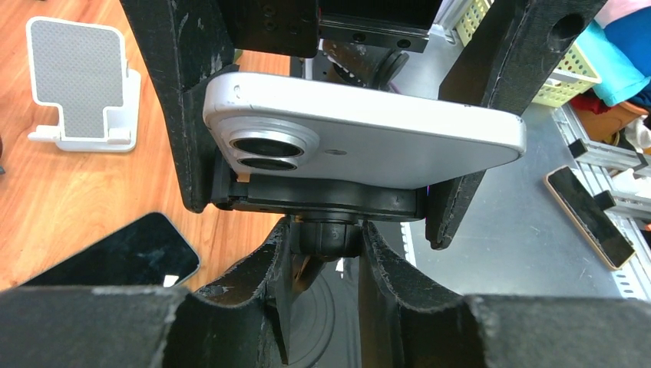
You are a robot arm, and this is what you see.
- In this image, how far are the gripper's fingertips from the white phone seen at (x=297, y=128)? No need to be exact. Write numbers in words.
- nine centimetres
